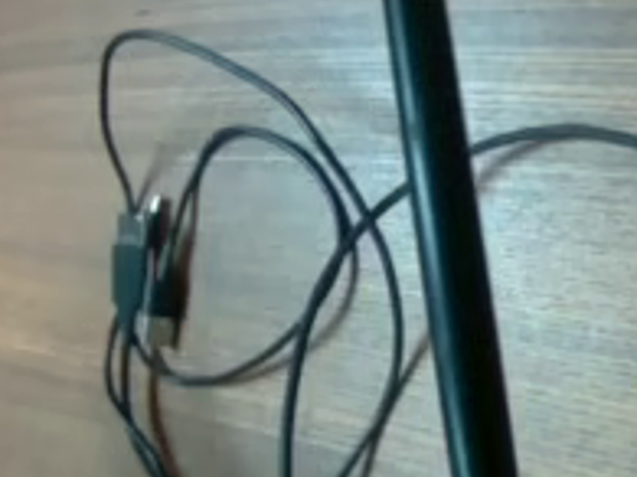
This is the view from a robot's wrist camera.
lens-to-pixel 338,207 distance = 410 mm
depth at pixel 204,217 = 458 mm
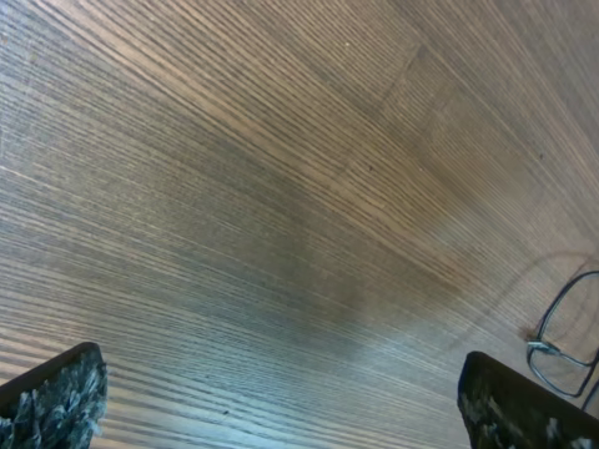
lens-to-pixel 503,57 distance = 252 mm
depth at pixel 535,161 = 298 mm
